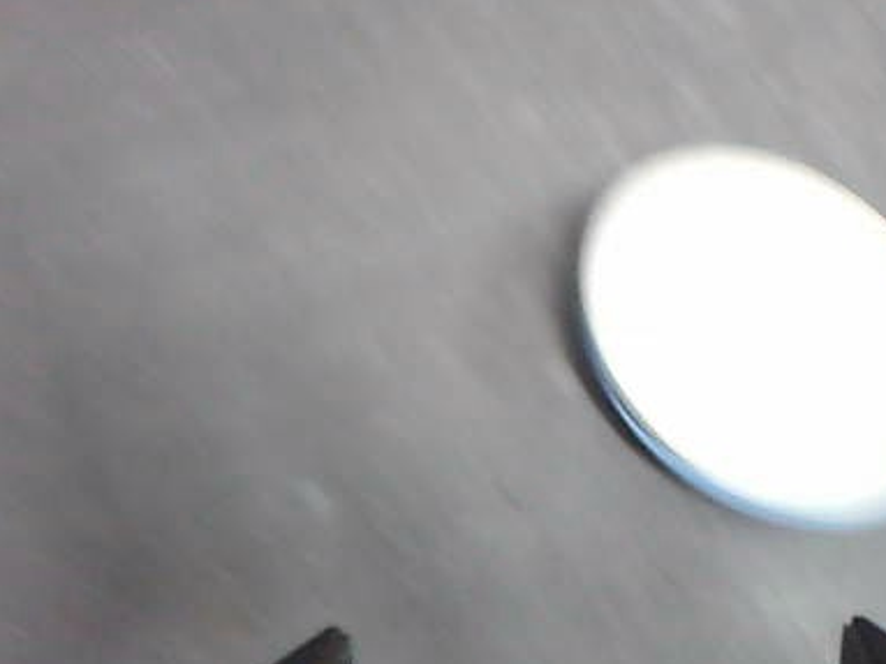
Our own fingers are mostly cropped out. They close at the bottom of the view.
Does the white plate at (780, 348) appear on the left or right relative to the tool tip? right
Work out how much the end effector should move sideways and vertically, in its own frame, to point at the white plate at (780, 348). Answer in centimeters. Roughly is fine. right 9, down 9
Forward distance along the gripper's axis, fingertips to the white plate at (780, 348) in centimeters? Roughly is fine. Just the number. 40
